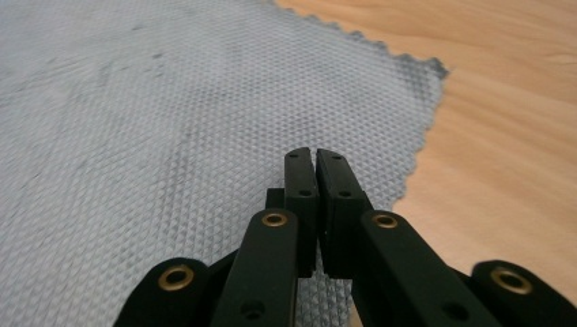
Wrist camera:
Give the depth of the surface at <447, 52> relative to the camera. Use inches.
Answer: 6
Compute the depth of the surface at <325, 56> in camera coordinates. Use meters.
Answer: 0.15
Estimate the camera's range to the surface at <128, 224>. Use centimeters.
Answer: 9
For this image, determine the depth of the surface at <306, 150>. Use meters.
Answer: 0.10
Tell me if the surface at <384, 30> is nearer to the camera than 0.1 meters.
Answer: nope
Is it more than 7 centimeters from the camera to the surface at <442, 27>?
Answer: yep
